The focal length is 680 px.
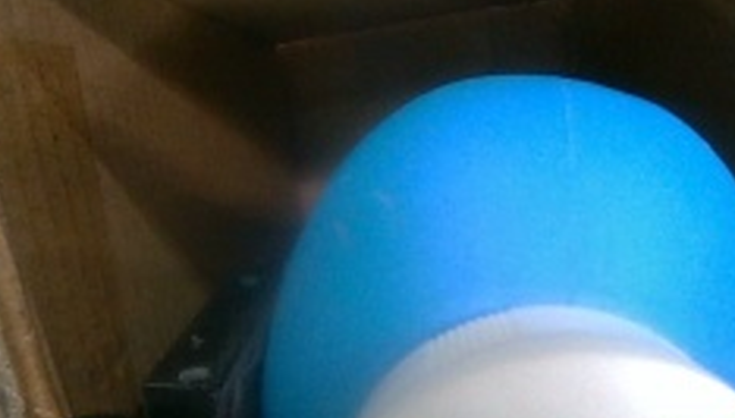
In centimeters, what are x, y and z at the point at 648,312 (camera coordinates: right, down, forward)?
(2.9, 1.1, 6.8)

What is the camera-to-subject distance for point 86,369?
0.073m

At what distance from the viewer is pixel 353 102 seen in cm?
23.1

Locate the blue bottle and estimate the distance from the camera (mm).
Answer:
[522,297], 68 mm

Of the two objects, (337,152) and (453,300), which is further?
(337,152)

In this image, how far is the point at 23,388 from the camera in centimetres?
6.3

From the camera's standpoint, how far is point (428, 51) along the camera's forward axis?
0.744ft

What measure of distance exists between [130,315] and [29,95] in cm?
2.8

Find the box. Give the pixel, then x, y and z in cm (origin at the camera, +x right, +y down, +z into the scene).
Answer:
(67, 152), at (-3.8, -0.7, 9.0)

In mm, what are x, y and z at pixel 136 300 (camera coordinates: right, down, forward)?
(-29, 12, 87)

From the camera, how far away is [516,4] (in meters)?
0.219

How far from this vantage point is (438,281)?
0.231 ft

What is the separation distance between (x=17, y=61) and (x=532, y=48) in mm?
173

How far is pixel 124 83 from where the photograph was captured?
0.090m

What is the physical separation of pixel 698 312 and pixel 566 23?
6.61 inches

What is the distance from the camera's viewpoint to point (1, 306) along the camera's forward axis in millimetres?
73

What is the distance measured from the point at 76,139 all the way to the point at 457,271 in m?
0.055
